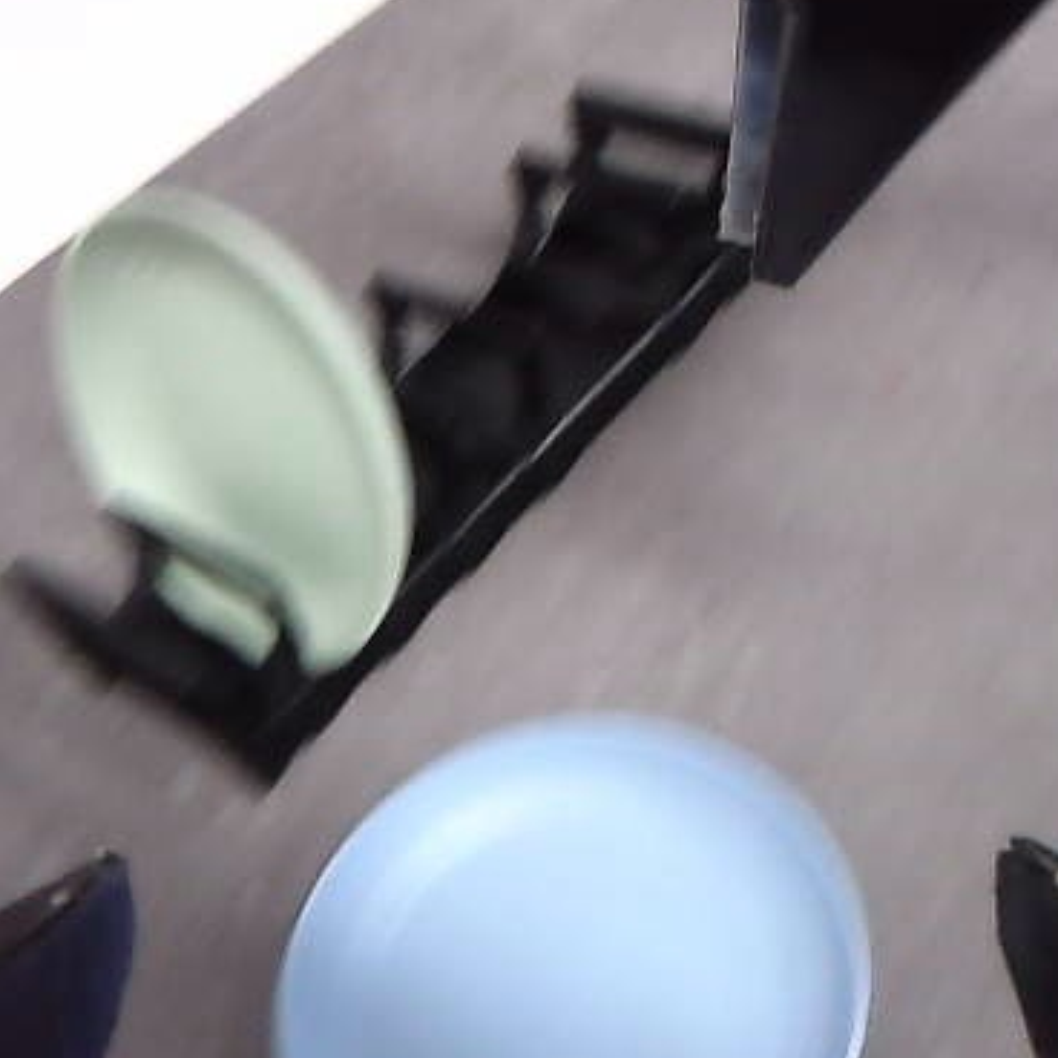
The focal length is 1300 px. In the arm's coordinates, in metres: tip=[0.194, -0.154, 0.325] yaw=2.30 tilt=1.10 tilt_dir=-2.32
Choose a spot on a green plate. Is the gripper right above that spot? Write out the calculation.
Green plate: pixel (237, 409)
Going straight down, the gripper lands: below the image
Gap right in the image ~ -0.175 m
Gap up in the image ~ 0.359 m
Image right, in the arm's axes = (cos(yaw), sin(yaw)) = (cos(2.30), sin(2.30)) = (-0.666, 0.746)
Image up, in the arm's axes = (-sin(yaw), cos(yaw)) = (-0.746, -0.666)
Move = gap right * image right + gap up * image up = -0.175 * (-0.666, 0.746) + 0.359 * (-0.746, -0.666) = (-0.151, -0.370) m
Goal = tip + move = (0.194, -0.154) + (-0.151, -0.370) = (0.043, -0.524) m
Distance to move = sqrt((-0.151)**2 + (-0.370)**2) = 0.400 m
Lined up (within 0.02 m)? 0.400 >= 0.02, so no
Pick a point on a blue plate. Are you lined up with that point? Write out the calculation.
Blue plate: pixel (576, 1039)
Going straight down, the gripper lands: below the image
Gap right in the image ~ -0.055 m
Gap up in the image ~ 0.124 m
Image right, in the arm's axes = (cos(yaw), sin(yaw)) = (cos(2.30), sin(2.30)) = (-0.666, 0.746)
Image up, in the arm's axes = (-sin(yaw), cos(yaw)) = (-0.746, -0.666)
Move = gap right * image right + gap up * image up = -0.055 * (-0.666, 0.746) + 0.124 * (-0.746, -0.666) = (-0.056, -0.124) m
Goal = tip + move = (0.194, -0.154) + (-0.056, -0.124) = (0.138, -0.278) m
Distance to move = sqrt((-0.056)**2 + (-0.124)**2) = 0.136 m
Lined up (within 0.02 m)? 0.136 >= 0.02, so no
